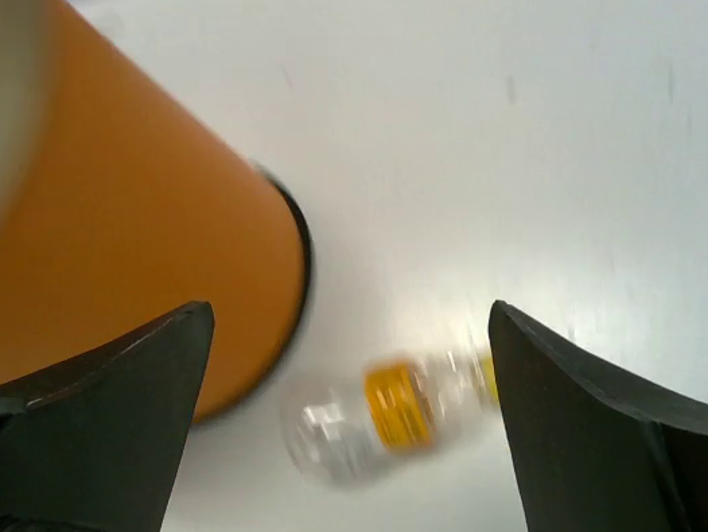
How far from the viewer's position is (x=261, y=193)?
383mm

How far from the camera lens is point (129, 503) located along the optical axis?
104 mm

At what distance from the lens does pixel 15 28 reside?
19.6 centimetres

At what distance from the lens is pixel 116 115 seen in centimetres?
24.0

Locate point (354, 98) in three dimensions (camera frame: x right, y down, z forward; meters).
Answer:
(0.001, -0.144, 0.452)

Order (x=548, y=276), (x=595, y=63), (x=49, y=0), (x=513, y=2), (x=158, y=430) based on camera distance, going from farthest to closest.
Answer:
(x=513, y=2) → (x=595, y=63) → (x=548, y=276) → (x=49, y=0) → (x=158, y=430)

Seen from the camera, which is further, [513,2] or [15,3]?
[513,2]

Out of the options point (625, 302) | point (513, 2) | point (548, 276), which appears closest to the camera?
point (625, 302)

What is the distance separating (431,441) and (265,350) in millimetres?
132

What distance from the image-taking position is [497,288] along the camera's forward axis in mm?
364

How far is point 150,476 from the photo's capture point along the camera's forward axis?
0.113 m

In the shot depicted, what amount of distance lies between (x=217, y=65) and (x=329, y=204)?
8.12 inches

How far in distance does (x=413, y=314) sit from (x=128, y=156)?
217 millimetres

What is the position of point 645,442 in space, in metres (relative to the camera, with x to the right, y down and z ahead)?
(0.037, 0.022, 0.065)

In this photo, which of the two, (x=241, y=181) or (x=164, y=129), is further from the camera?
(x=241, y=181)

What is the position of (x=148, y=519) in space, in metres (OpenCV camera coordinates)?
(-0.044, 0.054, 0.114)

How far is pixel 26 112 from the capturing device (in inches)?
7.77

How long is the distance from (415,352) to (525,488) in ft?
0.831

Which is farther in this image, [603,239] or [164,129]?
[603,239]

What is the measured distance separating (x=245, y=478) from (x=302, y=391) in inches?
2.94

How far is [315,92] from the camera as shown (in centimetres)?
46.8

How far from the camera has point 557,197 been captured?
36.8cm

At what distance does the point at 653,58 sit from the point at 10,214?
41.0 centimetres
